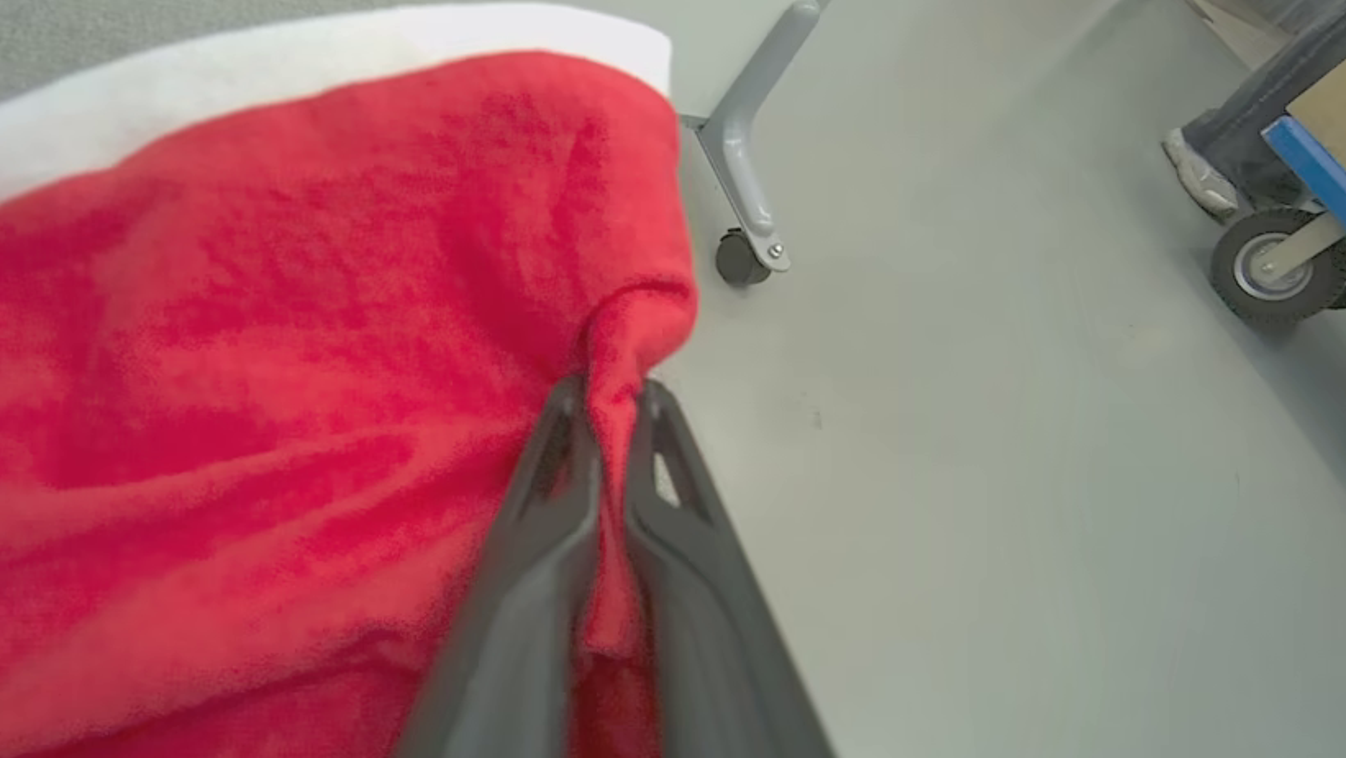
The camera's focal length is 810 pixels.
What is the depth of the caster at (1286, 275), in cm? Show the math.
True span ≈ 19.0 cm
Endpoints: (1233, 222), (1321, 310)
Span in pixels = √((1321 − 1233)² + (310 − 222)²) = 124 px
Distance from the camera = focal length × true span ÷ span in pixels = 810 × 19.0 ÷ 124 = 124.1 cm
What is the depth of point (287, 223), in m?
0.10
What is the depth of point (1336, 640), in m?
0.94
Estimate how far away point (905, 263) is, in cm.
102.2
